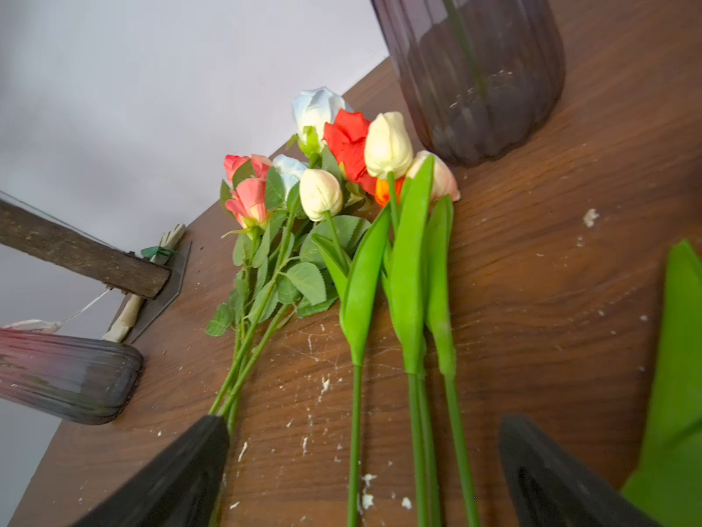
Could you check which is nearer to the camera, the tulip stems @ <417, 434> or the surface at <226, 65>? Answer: The tulip stems @ <417, 434>
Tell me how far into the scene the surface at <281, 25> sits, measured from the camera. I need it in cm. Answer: 42.8 cm
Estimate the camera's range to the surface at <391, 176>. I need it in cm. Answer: 21.1 cm
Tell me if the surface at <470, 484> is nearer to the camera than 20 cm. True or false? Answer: True
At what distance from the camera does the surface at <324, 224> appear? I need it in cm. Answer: 26.8 cm
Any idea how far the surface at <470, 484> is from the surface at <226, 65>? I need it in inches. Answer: 22.4 in
